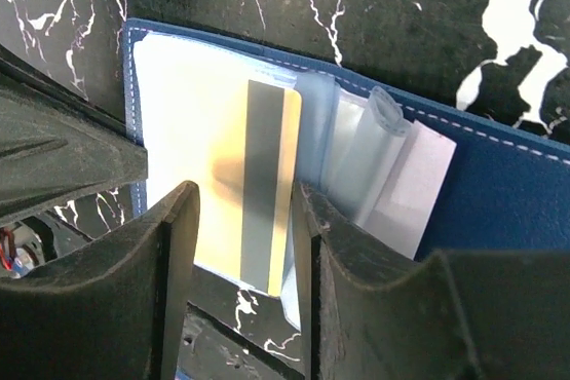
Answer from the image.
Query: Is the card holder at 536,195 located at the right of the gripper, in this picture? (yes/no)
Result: Yes.
